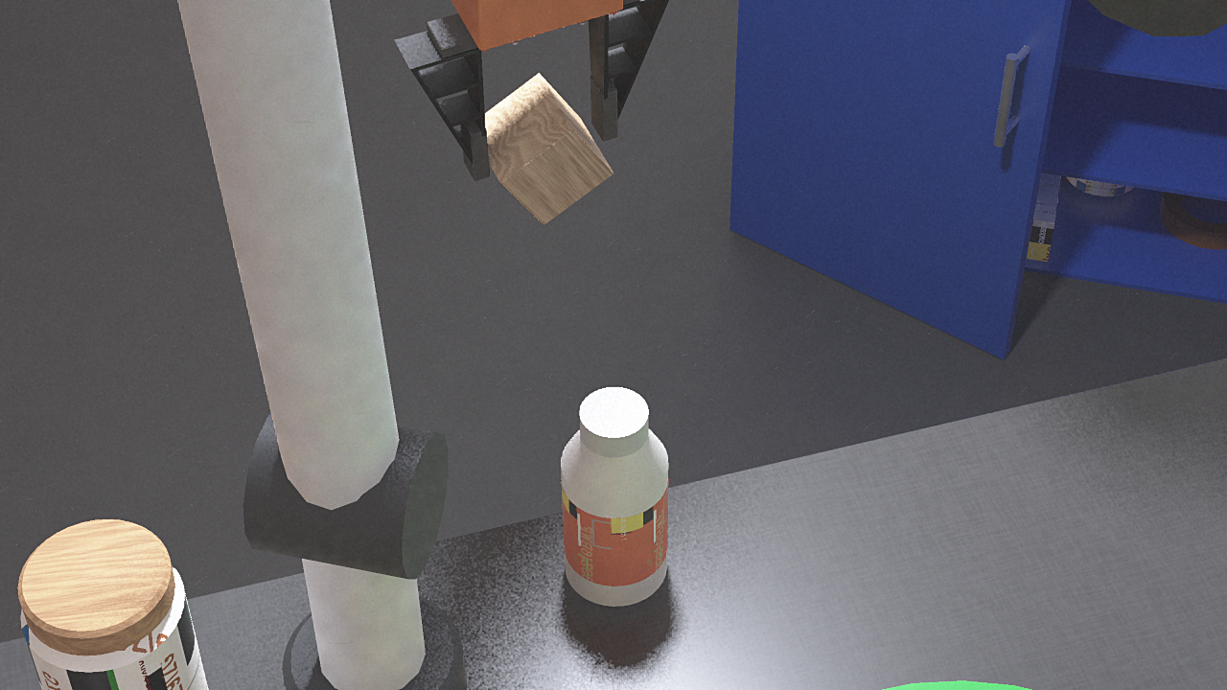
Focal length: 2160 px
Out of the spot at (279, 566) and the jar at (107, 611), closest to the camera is the jar at (107, 611).
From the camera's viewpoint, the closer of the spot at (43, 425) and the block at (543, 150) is the block at (543, 150).
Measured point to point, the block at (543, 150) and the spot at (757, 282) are 4.3 ft apart.
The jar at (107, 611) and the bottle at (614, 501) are 0.8 ft apart.
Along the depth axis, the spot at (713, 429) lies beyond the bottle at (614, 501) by 4.1 ft.
